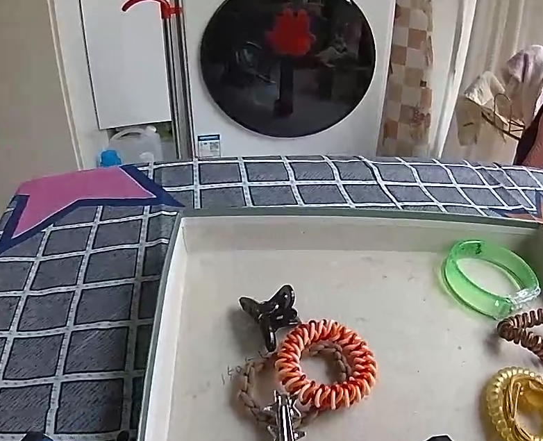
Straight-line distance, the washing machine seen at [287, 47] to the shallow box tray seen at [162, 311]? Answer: roughly 106.5 centimeters
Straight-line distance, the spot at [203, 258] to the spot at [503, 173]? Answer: roughly 36.1 centimeters
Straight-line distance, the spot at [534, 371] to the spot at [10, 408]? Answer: roughly 31.5 centimeters
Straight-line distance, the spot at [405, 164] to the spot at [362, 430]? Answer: roughly 31.0 centimeters
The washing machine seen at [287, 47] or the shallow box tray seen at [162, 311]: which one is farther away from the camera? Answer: the washing machine
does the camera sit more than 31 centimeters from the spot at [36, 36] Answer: yes
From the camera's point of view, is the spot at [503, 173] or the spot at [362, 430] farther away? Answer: the spot at [503, 173]
